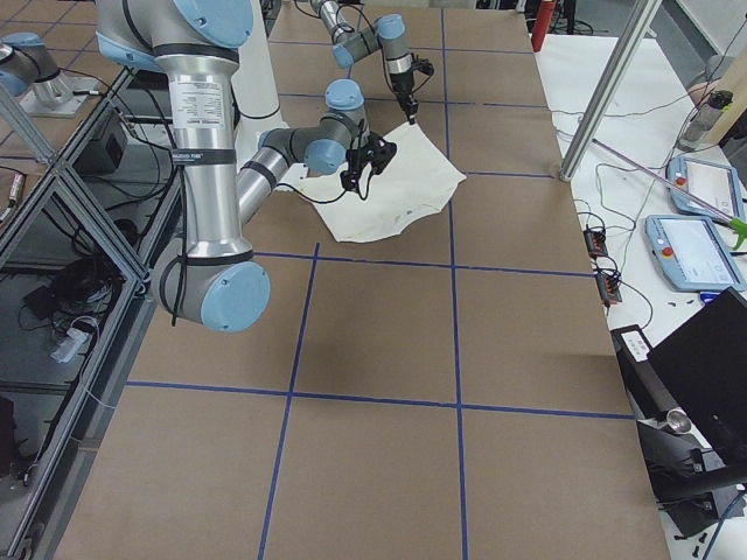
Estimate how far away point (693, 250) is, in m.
1.386
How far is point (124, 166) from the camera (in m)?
2.530
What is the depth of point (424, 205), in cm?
136.4
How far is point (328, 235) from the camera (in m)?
1.301
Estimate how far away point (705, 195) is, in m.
1.499
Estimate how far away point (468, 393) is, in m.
1.023
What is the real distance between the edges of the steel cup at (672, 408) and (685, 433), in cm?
6.6
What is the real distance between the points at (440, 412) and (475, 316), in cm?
27.8
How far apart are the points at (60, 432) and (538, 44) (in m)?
2.695
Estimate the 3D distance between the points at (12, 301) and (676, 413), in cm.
260.4
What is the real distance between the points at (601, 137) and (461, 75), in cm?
62.1
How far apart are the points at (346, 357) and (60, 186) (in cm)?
130.7
